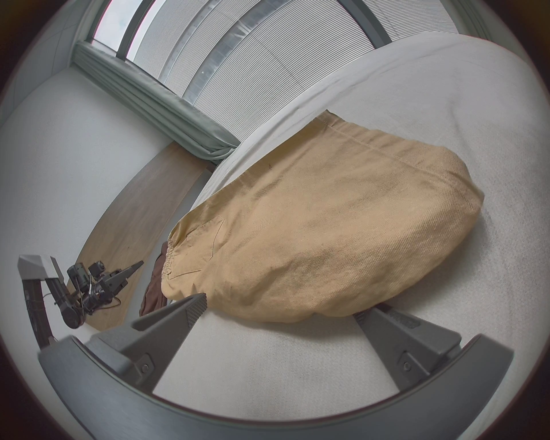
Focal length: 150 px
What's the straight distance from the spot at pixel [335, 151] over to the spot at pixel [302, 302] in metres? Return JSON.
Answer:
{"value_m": 0.154}
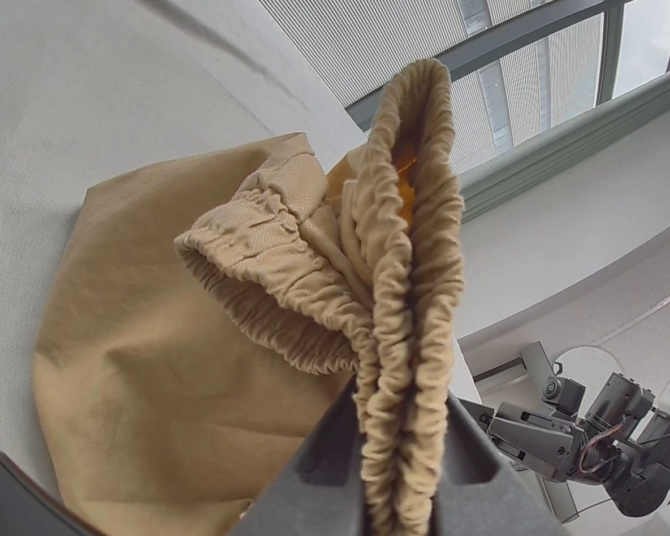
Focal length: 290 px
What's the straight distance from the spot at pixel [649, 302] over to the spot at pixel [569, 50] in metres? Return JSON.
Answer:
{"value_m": 2.001}
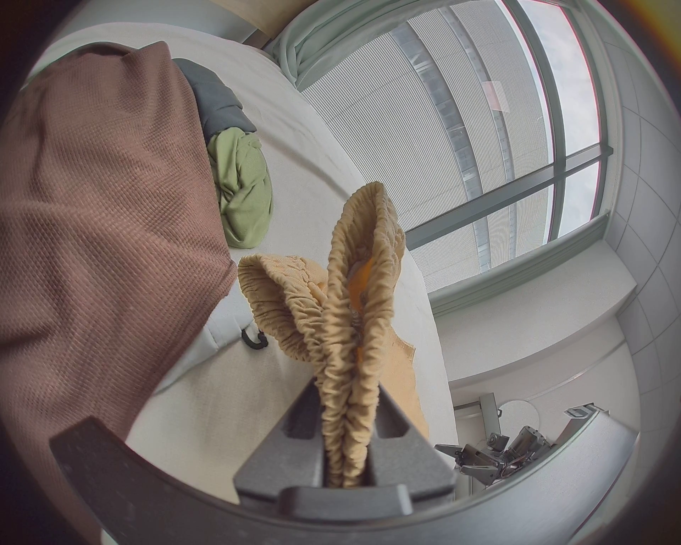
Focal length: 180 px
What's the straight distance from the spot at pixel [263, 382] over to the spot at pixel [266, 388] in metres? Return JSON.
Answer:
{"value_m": 0.007}
